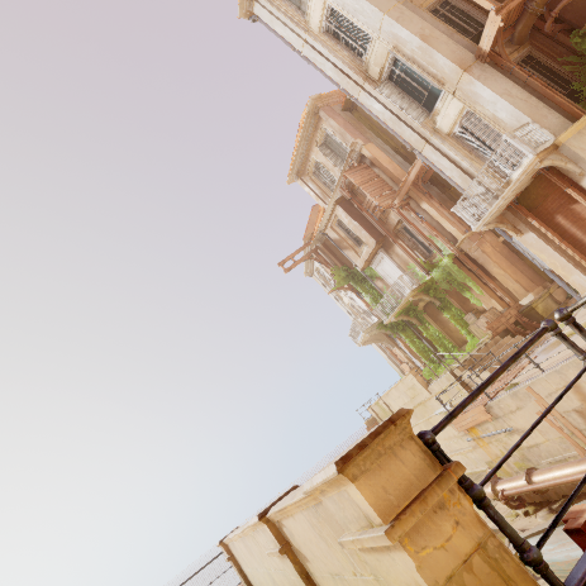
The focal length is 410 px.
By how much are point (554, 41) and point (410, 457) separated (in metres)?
17.7

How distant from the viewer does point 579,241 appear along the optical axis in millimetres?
14657

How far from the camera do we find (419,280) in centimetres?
2456

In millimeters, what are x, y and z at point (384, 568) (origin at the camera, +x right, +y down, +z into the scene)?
(478, 1457, 2036)

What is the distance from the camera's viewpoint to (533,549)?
2.00m

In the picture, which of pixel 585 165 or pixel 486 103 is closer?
pixel 585 165

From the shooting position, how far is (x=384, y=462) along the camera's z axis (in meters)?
1.99

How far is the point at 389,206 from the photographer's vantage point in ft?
77.5

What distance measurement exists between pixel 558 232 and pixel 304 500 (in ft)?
51.2

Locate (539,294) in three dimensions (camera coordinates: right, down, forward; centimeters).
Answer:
(1148, 21, 2014)

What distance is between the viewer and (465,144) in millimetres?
16495

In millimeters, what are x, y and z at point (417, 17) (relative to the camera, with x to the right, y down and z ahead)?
(4331, -9704, 16012)

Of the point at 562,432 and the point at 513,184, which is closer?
the point at 562,432

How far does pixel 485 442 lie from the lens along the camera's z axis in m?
13.2

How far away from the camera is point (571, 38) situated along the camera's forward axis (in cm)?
1425

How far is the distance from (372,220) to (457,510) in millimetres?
25152

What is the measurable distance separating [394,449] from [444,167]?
55.5ft

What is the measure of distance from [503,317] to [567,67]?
32.6 feet

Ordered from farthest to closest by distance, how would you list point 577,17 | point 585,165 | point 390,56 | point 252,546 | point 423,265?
point 423,265, point 390,56, point 577,17, point 585,165, point 252,546

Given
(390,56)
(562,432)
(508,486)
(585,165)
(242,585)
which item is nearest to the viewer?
(242,585)

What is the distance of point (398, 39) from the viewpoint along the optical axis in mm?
16288

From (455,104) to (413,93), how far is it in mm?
2105

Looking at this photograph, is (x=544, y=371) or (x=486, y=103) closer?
(x=544, y=371)
